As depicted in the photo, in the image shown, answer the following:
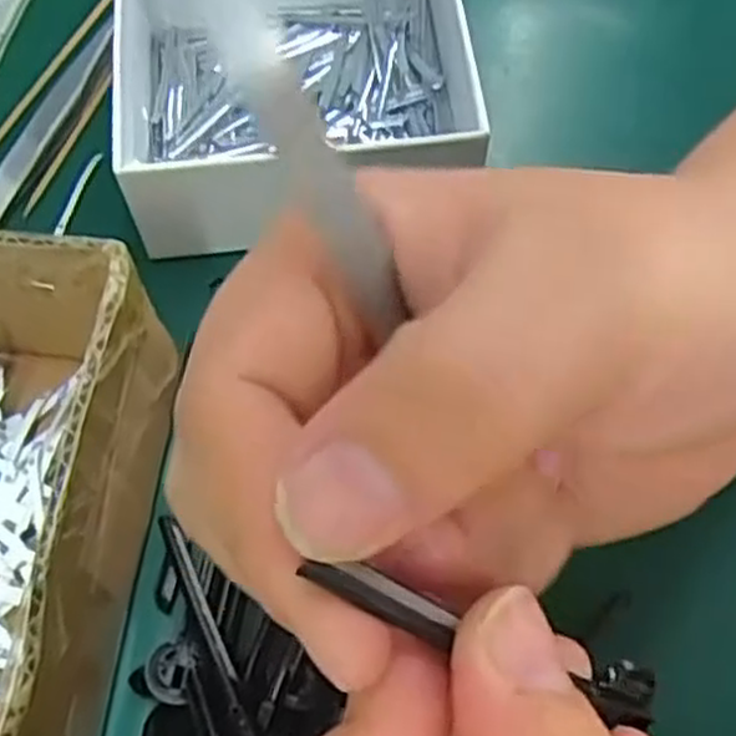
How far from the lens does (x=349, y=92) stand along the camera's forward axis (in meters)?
0.30

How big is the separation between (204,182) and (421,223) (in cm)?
13.0

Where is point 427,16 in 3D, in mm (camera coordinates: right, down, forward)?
(21, -122, 316)

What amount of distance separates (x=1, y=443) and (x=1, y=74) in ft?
0.50

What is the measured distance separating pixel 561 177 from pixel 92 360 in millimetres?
107

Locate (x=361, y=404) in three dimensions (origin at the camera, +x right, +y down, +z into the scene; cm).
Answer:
(-0.1, 0.4, 10.6)

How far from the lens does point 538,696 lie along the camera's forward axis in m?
0.11

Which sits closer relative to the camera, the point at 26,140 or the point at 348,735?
the point at 348,735

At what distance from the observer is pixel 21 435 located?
249 millimetres

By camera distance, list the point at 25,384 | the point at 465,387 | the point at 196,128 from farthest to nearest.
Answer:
1. the point at 196,128
2. the point at 25,384
3. the point at 465,387

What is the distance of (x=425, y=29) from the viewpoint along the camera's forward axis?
31.4 centimetres

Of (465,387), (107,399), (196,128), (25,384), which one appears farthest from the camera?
(196,128)

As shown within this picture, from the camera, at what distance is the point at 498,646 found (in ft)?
0.37

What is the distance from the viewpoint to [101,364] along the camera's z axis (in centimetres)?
20.0

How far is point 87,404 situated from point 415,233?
9.2cm

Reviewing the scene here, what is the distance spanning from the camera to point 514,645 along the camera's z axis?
4.46 inches

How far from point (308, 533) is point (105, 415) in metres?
0.11

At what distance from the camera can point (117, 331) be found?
0.20m

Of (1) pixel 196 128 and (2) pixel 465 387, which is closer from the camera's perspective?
(2) pixel 465 387

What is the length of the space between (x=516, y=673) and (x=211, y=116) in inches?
9.24

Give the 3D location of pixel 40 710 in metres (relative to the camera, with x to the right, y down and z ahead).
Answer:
(-0.063, 0.066, 0.182)

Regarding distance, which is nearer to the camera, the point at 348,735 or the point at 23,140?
the point at 348,735

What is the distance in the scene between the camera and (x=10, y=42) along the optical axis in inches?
13.01
